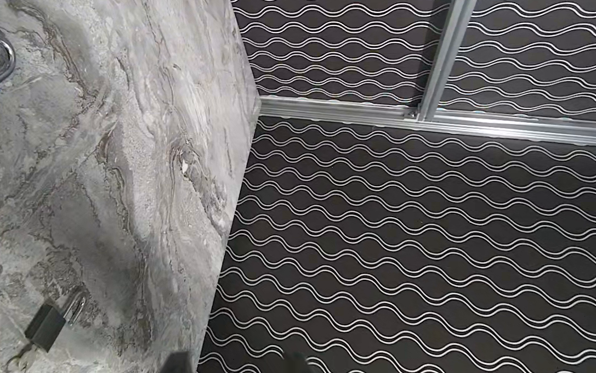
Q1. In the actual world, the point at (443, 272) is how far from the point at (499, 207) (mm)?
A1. 175 millimeters

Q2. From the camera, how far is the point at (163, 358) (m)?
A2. 0.578 meters

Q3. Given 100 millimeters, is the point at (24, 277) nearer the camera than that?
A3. no

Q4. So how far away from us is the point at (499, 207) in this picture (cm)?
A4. 82.6 centimeters

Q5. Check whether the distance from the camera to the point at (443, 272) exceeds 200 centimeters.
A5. no

